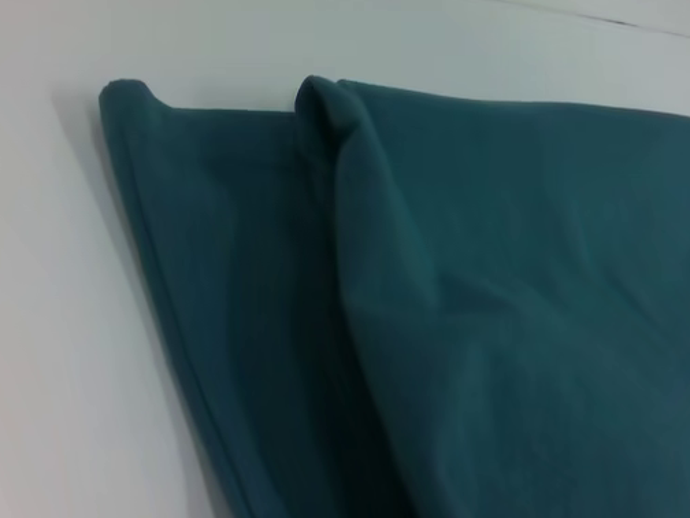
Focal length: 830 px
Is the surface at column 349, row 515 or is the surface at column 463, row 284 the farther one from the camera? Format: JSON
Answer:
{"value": "surface at column 463, row 284"}
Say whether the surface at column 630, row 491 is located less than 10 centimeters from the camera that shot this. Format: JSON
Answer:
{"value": false}
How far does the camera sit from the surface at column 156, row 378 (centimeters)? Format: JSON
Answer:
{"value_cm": 21.9}
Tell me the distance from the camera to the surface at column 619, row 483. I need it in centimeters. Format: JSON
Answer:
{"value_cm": 25.7}
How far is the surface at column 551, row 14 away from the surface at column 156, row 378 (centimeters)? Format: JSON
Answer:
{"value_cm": 34.7}
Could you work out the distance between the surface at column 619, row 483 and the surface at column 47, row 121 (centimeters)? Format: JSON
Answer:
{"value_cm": 20.6}
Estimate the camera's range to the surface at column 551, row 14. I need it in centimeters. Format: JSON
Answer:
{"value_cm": 47.5}
